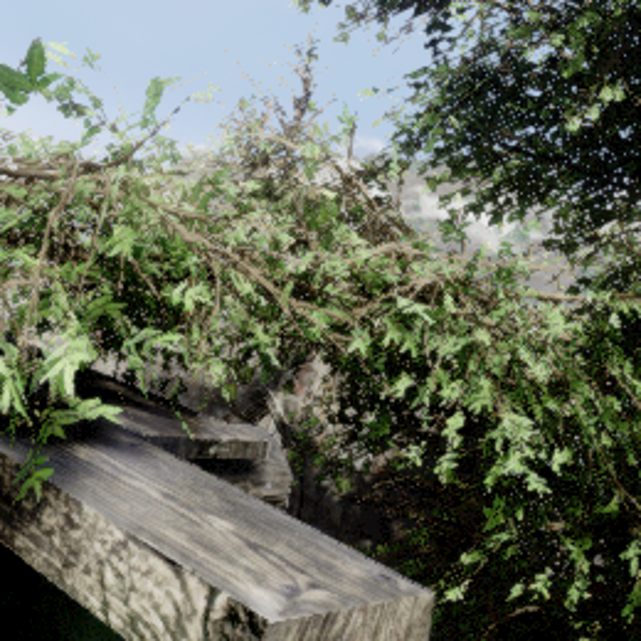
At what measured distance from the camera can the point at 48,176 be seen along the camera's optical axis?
2.05 m

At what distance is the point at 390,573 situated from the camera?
1.57m

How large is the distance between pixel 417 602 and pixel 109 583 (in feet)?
1.88

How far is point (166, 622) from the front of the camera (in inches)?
45.7

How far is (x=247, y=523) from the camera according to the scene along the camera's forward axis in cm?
154

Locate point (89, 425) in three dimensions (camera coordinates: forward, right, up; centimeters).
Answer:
(193, -59, -27)

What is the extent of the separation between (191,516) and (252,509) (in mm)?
258

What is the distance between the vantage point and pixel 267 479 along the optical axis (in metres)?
2.66

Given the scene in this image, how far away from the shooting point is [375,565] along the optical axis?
1.59 metres

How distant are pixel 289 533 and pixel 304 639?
1.39 feet

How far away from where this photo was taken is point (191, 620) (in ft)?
3.74

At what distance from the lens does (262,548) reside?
141cm

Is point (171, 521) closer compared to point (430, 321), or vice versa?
point (171, 521)

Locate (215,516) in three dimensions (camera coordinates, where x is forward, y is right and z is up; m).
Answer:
(1.50, -0.21, -0.38)

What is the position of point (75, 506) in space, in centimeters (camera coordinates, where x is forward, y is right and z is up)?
(130, -42, -32)

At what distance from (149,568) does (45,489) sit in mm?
286

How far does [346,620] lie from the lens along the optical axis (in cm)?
126

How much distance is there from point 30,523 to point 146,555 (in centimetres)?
29

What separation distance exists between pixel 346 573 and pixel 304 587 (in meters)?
0.19
